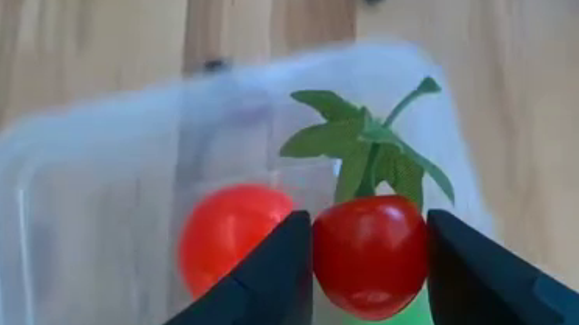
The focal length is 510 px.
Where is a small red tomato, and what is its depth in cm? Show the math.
Position in the image: (371, 230)
Endpoints: (370, 198), (370, 319)
Size in pixels = 319 − 198 = 121 px
True size ≈ 2.4 cm
Distance = focal length × true size ÷ size in pixels = 510 × 2.4 ÷ 121 = 10.1 cm
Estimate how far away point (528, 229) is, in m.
0.237
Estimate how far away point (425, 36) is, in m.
0.258
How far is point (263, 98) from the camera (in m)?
0.252
